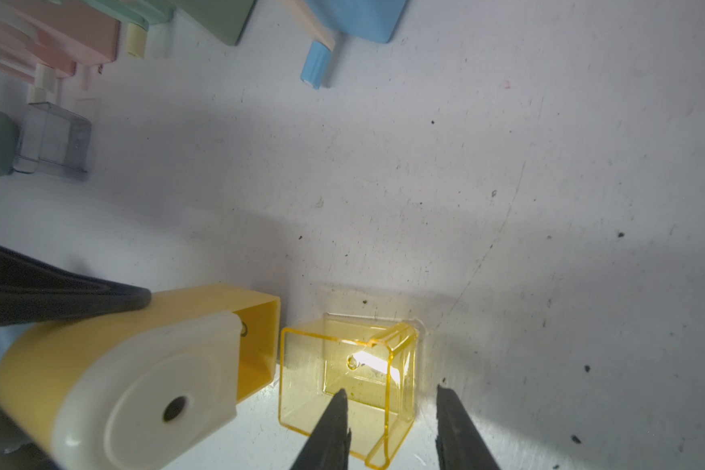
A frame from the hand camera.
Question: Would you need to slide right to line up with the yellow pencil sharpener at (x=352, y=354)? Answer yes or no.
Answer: No

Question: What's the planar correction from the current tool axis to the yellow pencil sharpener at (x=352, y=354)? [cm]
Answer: Left: 1.3 cm; down: 2.5 cm

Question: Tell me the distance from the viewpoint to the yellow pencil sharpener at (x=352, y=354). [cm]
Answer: 14.3 cm

